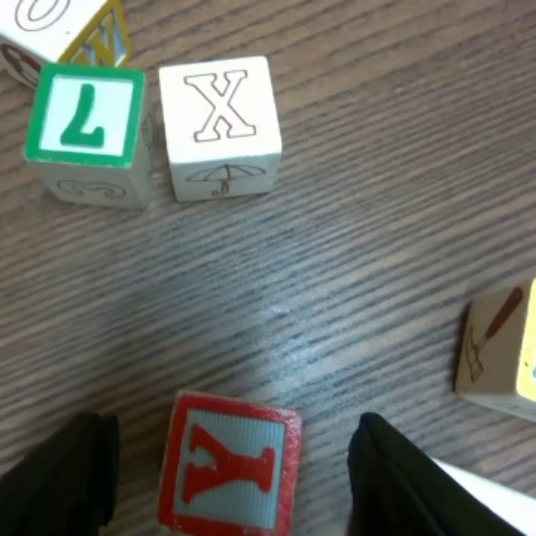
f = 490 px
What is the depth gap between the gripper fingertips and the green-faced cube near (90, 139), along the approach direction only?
58 millimeters.
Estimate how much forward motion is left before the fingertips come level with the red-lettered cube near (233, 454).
8 millimeters.
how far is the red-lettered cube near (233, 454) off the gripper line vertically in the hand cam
Down: 12 millimeters.
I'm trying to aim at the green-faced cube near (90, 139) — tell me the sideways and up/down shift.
Left: 32 millimeters; up: 47 millimeters.
